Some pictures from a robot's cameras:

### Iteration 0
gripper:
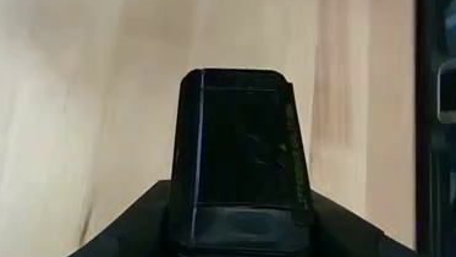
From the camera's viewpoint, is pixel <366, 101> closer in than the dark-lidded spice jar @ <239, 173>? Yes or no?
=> no
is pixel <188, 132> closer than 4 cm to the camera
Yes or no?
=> no

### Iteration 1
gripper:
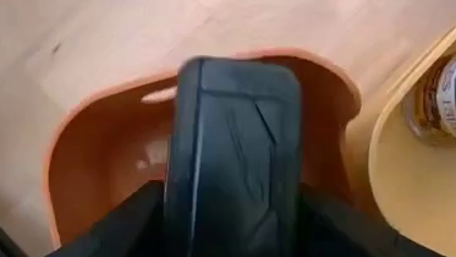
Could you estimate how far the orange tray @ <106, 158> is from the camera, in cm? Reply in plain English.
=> Looks like 16.5 cm.
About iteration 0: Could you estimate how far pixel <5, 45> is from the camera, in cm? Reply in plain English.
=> 21.0 cm from the camera.
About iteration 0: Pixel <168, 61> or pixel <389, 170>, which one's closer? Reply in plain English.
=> That would be pixel <168, 61>.
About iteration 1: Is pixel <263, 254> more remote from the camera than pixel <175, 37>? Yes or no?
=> no
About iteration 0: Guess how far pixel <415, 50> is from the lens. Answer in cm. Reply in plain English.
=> About 33.9 cm from the camera.
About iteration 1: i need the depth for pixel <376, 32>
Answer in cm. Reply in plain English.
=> I'd say 19.1 cm.
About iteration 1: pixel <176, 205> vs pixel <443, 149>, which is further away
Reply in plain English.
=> I'd go with pixel <443, 149>.
